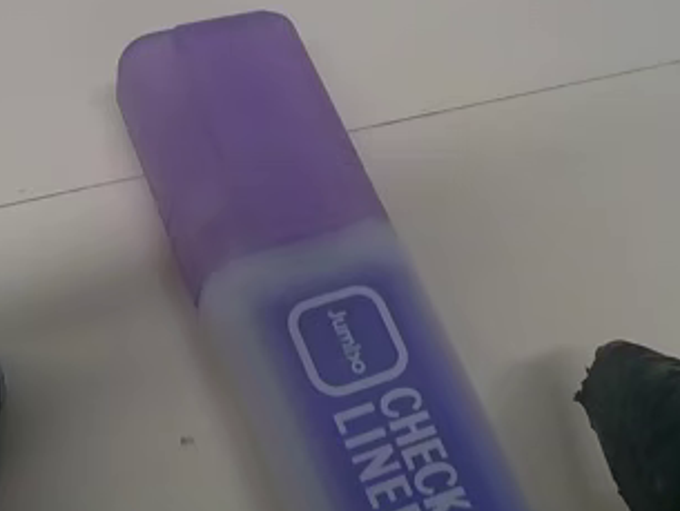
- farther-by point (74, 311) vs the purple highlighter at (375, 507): 20 mm
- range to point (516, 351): 123 mm
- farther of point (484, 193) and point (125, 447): point (484, 193)
